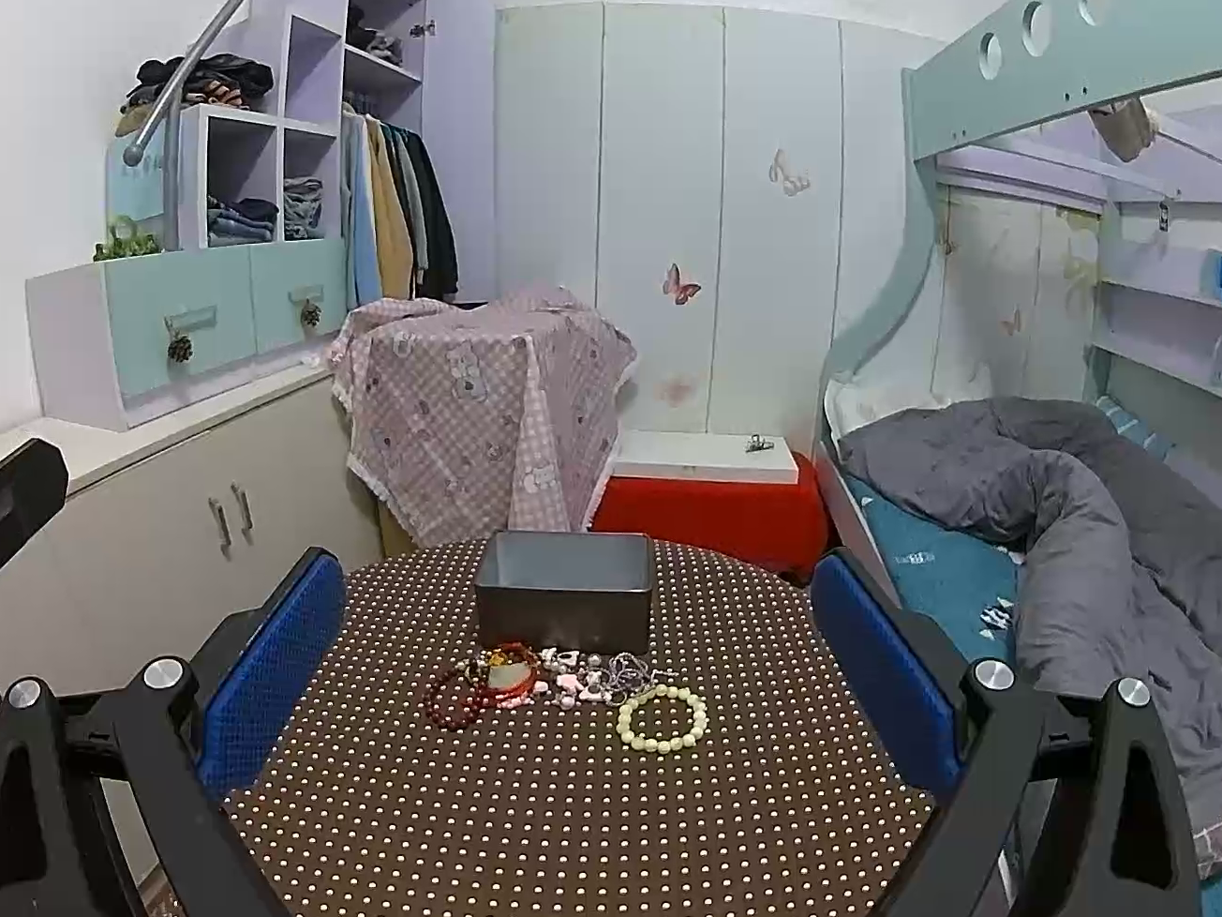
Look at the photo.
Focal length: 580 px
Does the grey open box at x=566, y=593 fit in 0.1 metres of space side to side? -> no
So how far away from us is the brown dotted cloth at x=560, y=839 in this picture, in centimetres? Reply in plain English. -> In camera coordinates, the brown dotted cloth at x=560, y=839 has a depth of 26.7 centimetres.
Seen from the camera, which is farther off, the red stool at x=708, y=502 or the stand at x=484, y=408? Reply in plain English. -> Between the red stool at x=708, y=502 and the stand at x=484, y=408, the one lying at greater depth is the red stool.
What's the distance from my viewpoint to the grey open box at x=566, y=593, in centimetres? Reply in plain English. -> The camera is separated from the grey open box at x=566, y=593 by 43.2 centimetres.
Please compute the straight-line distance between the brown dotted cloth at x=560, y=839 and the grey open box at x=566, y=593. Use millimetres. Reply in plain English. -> Taking depth into account, the brown dotted cloth at x=560, y=839 and the grey open box at x=566, y=593 are 197 millimetres apart.
